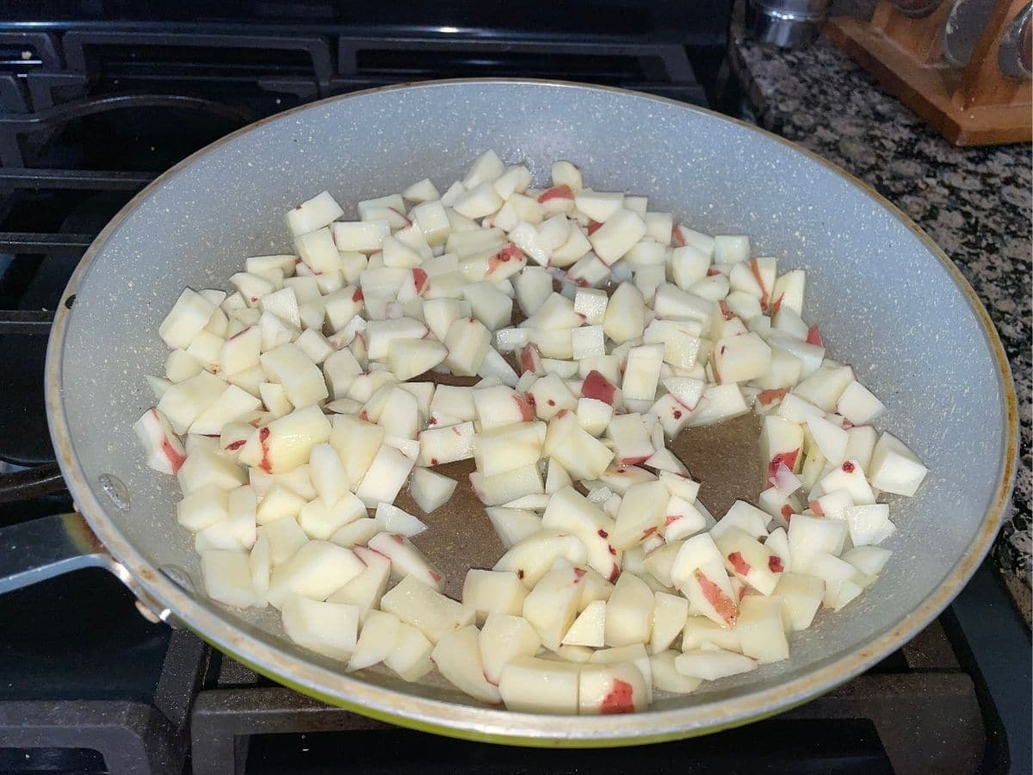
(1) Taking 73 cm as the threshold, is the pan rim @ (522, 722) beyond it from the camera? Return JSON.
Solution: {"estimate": false}
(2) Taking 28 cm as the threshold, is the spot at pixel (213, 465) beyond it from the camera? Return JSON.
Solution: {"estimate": true}
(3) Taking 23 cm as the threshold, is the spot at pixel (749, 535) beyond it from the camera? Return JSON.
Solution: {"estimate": true}
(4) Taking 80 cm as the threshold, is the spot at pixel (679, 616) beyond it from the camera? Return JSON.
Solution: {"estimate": false}
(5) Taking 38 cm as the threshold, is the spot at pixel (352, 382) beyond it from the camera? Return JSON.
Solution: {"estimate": true}
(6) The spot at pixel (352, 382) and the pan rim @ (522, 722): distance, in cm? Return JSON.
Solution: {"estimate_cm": 19.6}
